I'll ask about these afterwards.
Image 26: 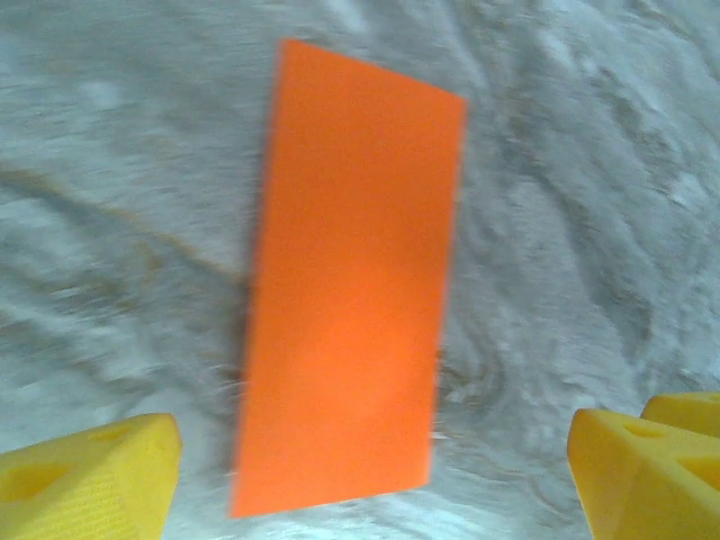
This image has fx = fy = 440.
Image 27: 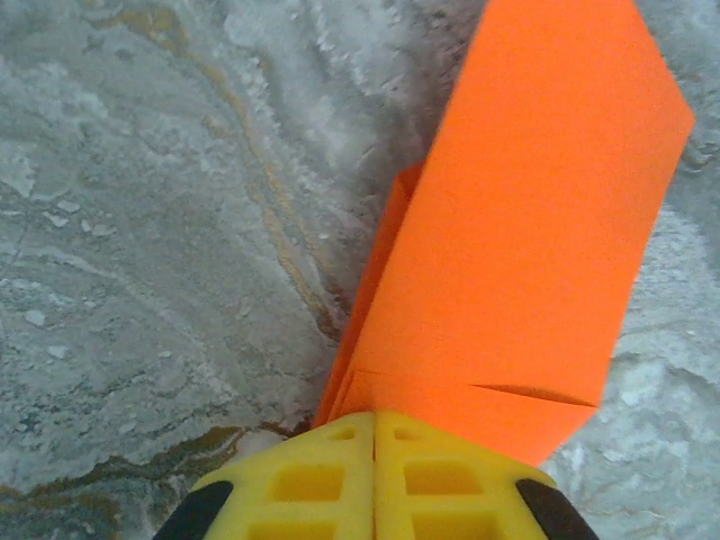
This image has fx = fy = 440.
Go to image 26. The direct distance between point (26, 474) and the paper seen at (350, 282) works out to 14.4 centimeters.
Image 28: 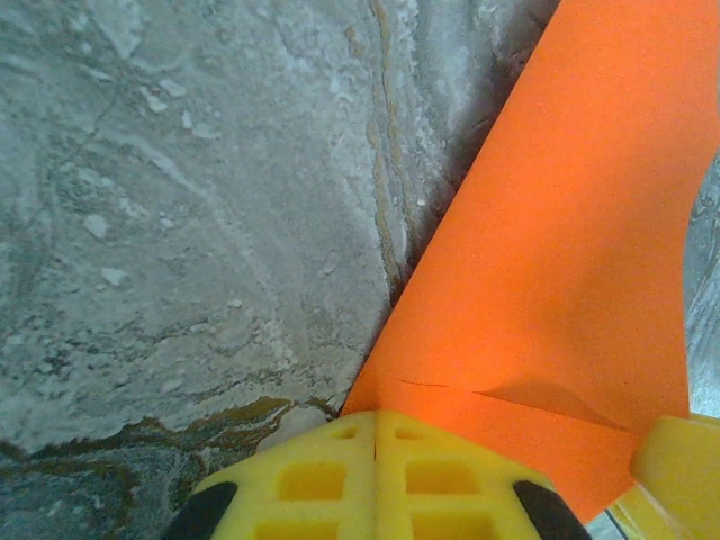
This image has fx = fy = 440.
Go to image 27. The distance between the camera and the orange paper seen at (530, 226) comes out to 11.3 centimeters.
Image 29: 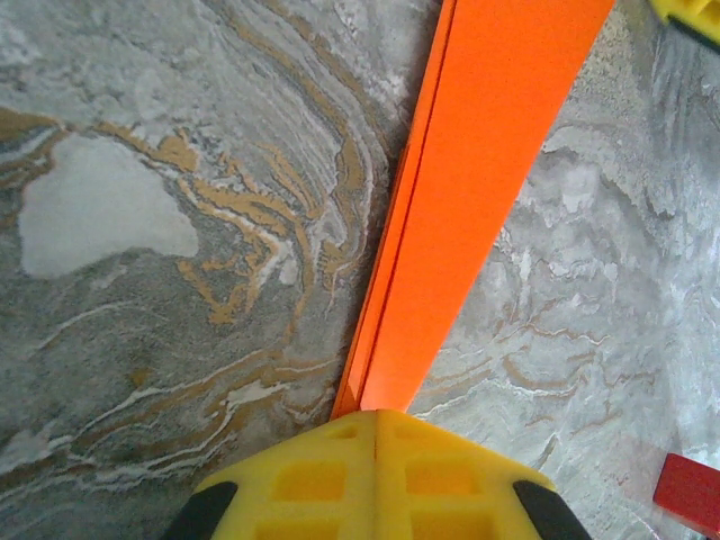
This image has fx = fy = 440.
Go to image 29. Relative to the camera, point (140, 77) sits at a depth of 5.9 centimeters.
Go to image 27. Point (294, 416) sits 9.8 centimeters from the camera.
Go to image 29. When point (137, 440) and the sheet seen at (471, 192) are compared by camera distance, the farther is the sheet seen at (471, 192).
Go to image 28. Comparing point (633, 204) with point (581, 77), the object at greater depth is point (633, 204).
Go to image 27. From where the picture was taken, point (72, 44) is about 7.3 centimeters away.
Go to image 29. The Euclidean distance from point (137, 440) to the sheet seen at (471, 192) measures 8.3 centimeters.
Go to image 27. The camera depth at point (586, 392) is 14.0 centimeters.
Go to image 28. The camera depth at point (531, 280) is 10.6 centimeters.
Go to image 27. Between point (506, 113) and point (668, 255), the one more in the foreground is point (506, 113).
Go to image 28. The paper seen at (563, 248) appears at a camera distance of 10.9 centimeters.
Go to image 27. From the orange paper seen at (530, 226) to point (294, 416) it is 7.4 centimeters.
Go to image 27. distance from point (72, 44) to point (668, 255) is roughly 17.6 centimeters
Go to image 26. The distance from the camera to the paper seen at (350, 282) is 20.4 centimeters.
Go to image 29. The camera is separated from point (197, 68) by 6.4 centimeters.
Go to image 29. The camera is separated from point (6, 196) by 5.2 centimeters.
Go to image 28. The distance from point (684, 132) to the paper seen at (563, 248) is 5.8 centimeters.
